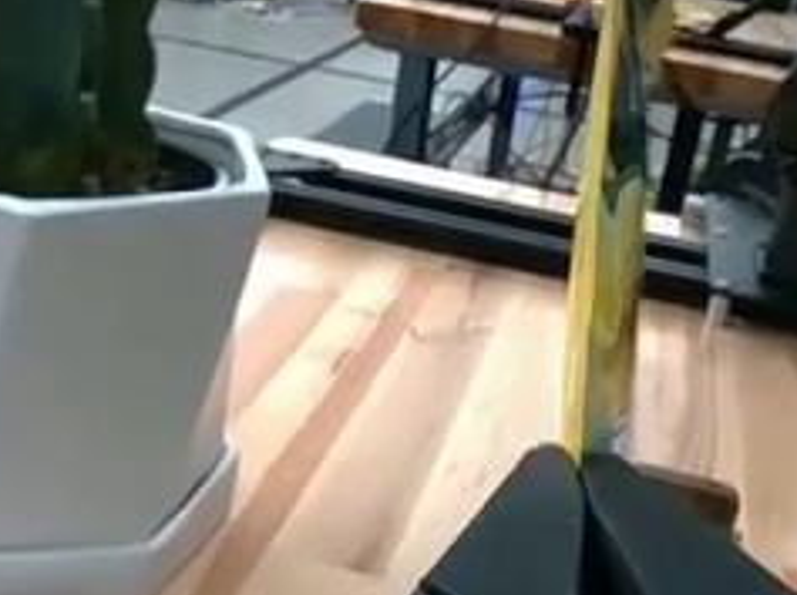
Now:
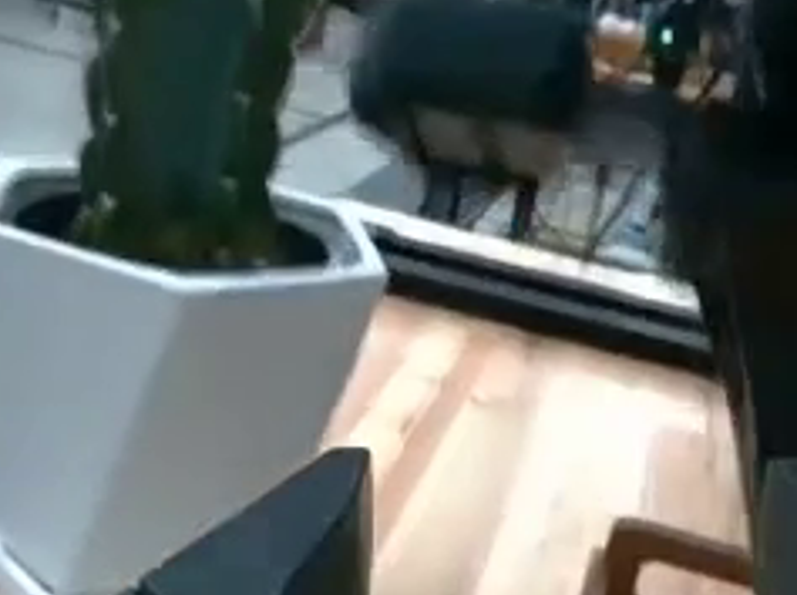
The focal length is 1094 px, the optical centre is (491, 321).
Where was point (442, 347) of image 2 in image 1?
[382, 281]
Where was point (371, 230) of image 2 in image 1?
[307, 161]
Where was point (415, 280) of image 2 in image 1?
[352, 212]
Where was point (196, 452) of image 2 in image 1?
[70, 392]
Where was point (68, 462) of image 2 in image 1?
out of view
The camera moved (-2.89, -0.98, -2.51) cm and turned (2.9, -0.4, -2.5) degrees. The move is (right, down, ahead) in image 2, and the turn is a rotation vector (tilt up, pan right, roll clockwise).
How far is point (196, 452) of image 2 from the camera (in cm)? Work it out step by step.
In image 1: (70, 392)
Lens distortion: small
Corrected for the turn = (70, 392) rotated by (-2.9, 0.4, 2.5) degrees = (73, 429)
Disparity in x = 73 - 196 = -123 px
Pixels from centre = 73 - 491 = -418 px
Depth = (focal length * move right - pixels from centre * move ahead) / disparity = (1094 * (-2.89) - (-418) * (-2.51)) / (-123) = (-3161.66 - 1049.18) / (-123) = -4210.84 / (-123) = 34.2 cm
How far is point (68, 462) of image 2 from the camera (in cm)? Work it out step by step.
In image 1: out of view, so can't triangulate
Depth ~ 33.3 cm
